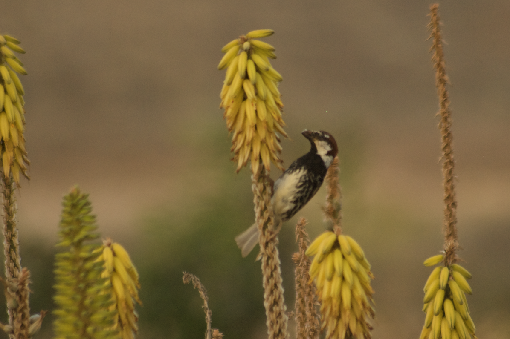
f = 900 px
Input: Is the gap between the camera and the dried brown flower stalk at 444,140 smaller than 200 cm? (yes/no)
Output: yes
